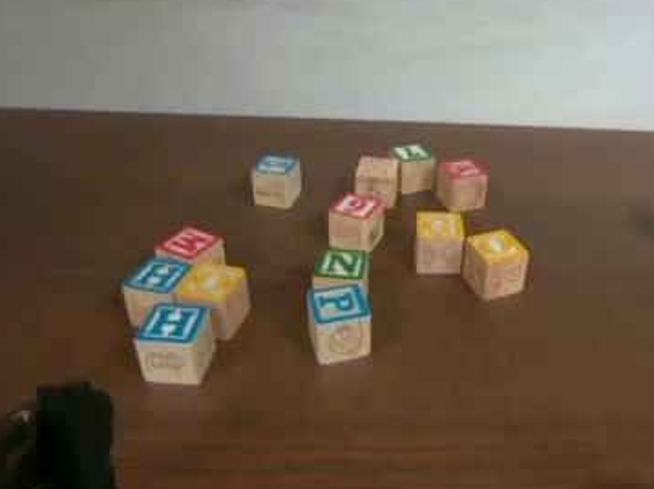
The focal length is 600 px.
Q: teleop here, will the blue-faced cube at (172, 338) fit between the pads at 6 centimetres open?
A: Yes
Q: What's the range from the camera to the blue-faced cube at (172, 338)? Use centimetres.
A: Estimated at 29.9 centimetres.
